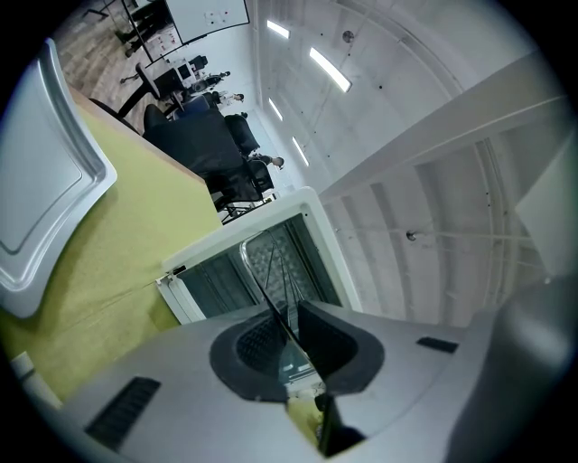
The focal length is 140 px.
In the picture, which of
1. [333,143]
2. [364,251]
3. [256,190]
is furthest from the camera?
[364,251]

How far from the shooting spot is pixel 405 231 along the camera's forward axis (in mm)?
2725

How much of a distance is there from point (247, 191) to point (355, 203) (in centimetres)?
366.0

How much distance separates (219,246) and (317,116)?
5018 millimetres

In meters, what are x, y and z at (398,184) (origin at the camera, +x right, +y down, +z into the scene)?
(2.342, -1.061, 2.427)

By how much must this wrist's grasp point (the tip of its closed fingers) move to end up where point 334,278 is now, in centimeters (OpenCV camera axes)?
(5.9, 1.6, 8.9)

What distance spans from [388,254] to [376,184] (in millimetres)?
2069

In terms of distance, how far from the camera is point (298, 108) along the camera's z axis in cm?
389.8

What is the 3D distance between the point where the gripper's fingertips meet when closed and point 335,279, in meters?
0.109

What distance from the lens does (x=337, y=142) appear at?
3.413 m

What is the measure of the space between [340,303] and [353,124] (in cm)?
392.4

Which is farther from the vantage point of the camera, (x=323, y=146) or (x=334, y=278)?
(x=323, y=146)

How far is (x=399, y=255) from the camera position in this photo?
10.375ft

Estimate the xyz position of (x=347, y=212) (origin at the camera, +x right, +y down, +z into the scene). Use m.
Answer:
(1.962, -0.753, 4.534)

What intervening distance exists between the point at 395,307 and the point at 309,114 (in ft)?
24.402

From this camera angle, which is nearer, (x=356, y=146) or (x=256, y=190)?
(x=256, y=190)

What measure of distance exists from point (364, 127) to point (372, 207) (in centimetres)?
206.1

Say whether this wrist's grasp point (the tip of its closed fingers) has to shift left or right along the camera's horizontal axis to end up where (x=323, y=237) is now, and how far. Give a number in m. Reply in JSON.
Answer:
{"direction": "right", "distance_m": 0.038}

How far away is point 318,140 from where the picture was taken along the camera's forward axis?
409.2 cm

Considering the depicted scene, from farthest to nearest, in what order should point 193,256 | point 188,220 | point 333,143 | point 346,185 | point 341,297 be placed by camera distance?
point 333,143, point 346,185, point 188,220, point 341,297, point 193,256

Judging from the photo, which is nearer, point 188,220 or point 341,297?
point 341,297

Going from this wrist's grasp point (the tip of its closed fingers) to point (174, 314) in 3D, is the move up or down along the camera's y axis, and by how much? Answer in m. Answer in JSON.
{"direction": "down", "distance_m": 0.061}

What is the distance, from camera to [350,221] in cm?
456.2

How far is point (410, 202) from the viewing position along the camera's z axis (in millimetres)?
2336

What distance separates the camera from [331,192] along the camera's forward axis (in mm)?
2602

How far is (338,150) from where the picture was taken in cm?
354.8

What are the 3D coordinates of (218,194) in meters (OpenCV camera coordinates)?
(-0.791, -0.422, 1.355)
